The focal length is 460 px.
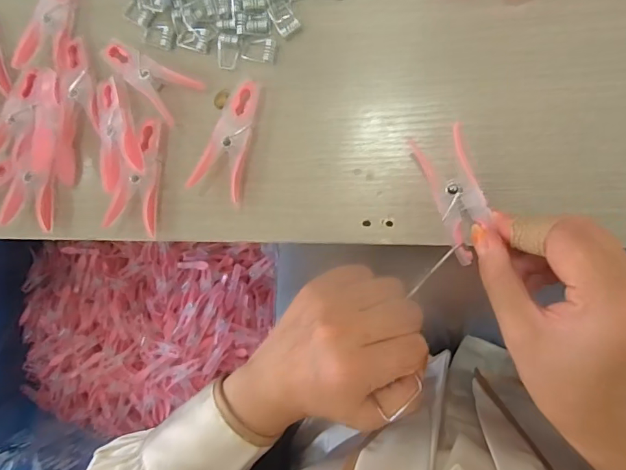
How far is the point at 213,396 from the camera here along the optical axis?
1.013 ft

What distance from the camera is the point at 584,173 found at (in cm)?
25.7

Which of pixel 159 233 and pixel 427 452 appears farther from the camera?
pixel 159 233

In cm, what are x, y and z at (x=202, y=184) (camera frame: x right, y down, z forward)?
(-7.3, -3.3, 31.2)

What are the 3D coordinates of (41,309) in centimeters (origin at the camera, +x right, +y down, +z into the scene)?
(-52.9, 14.5, 93.6)

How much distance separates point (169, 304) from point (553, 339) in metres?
0.729

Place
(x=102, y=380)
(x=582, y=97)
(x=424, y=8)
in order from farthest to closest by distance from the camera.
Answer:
1. (x=102, y=380)
2. (x=424, y=8)
3. (x=582, y=97)

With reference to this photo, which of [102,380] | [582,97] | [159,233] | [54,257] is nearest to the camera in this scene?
[582,97]

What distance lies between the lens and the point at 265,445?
0.974ft

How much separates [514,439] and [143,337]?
0.707 meters

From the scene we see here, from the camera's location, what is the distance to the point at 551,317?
0.214 metres

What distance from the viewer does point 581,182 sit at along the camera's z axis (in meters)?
0.258

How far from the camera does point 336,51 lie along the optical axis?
0.976 feet

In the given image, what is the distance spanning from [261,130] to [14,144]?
17.9cm

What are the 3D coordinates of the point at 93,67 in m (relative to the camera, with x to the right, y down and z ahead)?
(-0.153, -0.117, 0.332)

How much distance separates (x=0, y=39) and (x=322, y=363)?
1.102ft

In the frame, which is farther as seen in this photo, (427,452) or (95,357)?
(95,357)

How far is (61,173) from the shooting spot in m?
0.334

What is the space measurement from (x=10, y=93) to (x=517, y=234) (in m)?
0.347

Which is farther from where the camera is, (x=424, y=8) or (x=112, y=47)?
(x=112, y=47)

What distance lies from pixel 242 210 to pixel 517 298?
17.6 centimetres

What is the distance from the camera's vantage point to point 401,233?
28.3 centimetres

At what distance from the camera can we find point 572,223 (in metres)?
0.209
